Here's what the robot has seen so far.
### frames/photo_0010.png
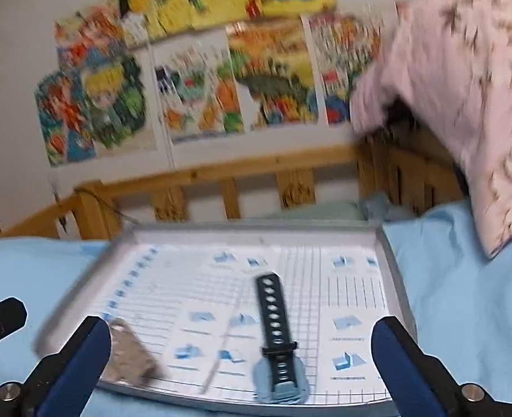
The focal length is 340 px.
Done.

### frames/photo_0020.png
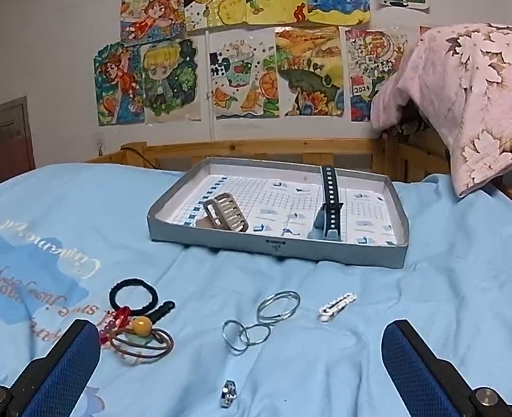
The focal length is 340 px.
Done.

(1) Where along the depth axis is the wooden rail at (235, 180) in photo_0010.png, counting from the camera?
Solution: 1150 millimetres.
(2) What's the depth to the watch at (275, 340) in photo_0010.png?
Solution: 212 millimetres.
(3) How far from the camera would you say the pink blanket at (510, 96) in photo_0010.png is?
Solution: 300 millimetres.
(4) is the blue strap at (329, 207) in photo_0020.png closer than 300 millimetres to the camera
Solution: No.
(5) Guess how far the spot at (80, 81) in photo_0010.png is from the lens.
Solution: 1109 millimetres.
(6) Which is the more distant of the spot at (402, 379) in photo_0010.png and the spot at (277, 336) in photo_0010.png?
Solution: The spot at (277, 336) in photo_0010.png.
